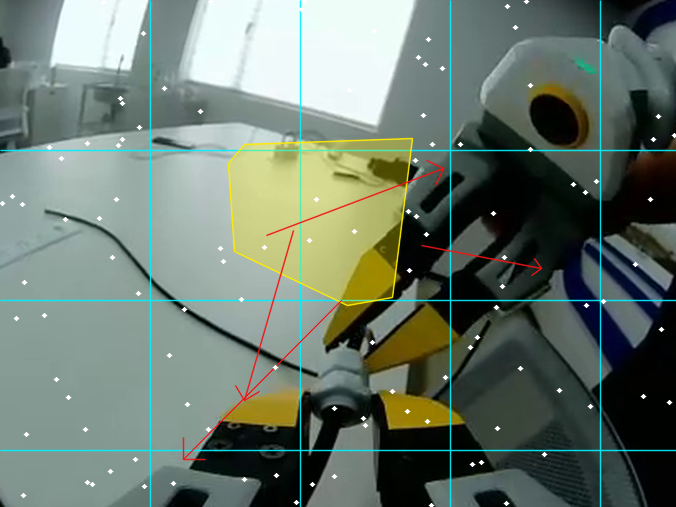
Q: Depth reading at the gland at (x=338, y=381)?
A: About 11.7 centimeters
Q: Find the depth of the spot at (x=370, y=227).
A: About 90.4 centimeters
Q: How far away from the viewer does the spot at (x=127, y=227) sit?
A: About 54.9 centimeters
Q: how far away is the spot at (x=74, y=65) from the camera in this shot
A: About 278.3 centimeters
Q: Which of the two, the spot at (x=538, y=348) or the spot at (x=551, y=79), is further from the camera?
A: The spot at (x=538, y=348)
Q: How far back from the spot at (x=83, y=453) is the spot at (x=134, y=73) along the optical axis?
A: About 245.7 centimeters
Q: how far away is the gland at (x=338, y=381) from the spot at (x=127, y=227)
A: About 58.3 centimeters
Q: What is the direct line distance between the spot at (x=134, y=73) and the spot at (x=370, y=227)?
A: About 320.7 centimeters
